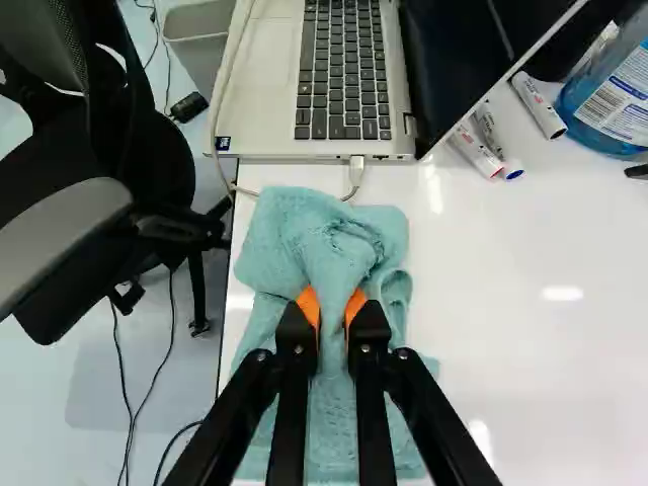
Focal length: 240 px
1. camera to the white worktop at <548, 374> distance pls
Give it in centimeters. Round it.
Approximately 19 centimeters.
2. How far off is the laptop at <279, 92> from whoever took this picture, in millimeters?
The depth is 270 millimeters.
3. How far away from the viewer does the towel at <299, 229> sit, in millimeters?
163 millimeters or so.
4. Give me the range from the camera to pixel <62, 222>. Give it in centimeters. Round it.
It's roughly 29 centimeters from the lens.
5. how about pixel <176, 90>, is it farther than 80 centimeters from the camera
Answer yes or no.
Yes.
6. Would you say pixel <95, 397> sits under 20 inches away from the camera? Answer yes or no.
No.
